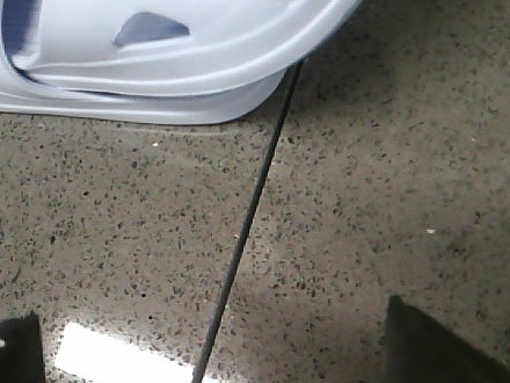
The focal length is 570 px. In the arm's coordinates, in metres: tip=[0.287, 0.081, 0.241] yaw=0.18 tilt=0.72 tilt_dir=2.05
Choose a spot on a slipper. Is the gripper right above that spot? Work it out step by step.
Slipper: at (2, 22)
Going straight down, the gripper lands at: (295, 372)
Gap right in the picture ~ -0.114 m
Gap up in the picture ~ 0.154 m
Picture right, in the arm's axes = (cos(yaw), sin(yaw)) = (cos(0.18), sin(0.18)) = (0.984, 0.179)
Picture up, in the arm's axes = (-sin(yaw), cos(yaw)) = (-0.179, 0.984)
Move = gap right * picture right + gap up * picture up = -0.114 * (0.984, 0.179) + 0.154 * (-0.179, 0.984) = (-0.140, 0.131) m
New position = tip + move = (0.287, 0.081) + (-0.140, 0.131) = (0.147, 0.212) m
Distance to move = sqrt((-0.140)**2 + 0.131**2) = 0.192 m
Lined up (within 0.02 m)? 0.192 >= 0.02, so no
